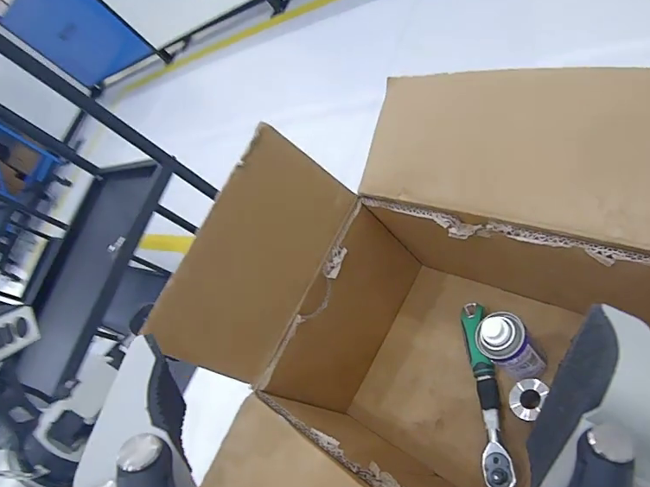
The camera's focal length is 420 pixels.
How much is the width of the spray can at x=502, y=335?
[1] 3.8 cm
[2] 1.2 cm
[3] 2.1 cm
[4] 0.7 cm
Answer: [1] 3.8 cm
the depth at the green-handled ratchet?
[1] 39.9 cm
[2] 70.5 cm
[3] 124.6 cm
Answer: [1] 39.9 cm
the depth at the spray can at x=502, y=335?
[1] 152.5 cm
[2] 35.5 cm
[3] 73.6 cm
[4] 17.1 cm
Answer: [2] 35.5 cm
